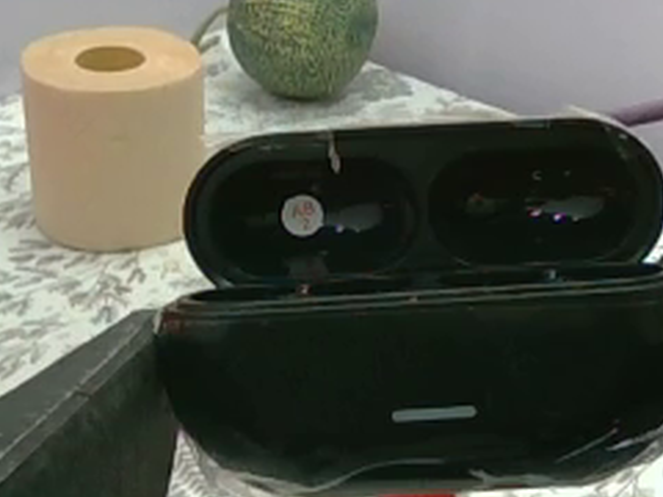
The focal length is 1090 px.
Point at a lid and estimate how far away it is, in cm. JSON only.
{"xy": [495, 194], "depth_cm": 15.1}
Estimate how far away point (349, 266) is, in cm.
14.6
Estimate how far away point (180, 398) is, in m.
0.131
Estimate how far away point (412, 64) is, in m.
0.985
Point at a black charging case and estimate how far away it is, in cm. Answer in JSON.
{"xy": [440, 313], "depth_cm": 12.7}
